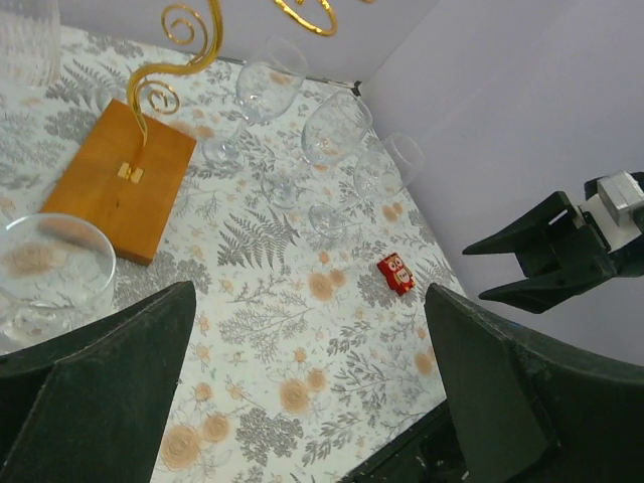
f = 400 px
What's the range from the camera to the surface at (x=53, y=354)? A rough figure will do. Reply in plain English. About 8 cm from the camera.
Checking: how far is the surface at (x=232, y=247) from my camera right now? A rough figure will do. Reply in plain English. Looks like 54 cm.
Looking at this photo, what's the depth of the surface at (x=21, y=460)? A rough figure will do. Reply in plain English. Close to 6 cm.
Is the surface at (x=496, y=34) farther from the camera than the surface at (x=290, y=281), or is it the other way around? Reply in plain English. The surface at (x=496, y=34) is further away.
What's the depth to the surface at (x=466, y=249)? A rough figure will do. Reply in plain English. 48 cm, roughly.
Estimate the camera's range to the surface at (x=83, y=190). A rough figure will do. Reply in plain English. About 44 cm.
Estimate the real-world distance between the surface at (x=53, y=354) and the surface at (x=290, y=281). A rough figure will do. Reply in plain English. The distance is about 49 cm.
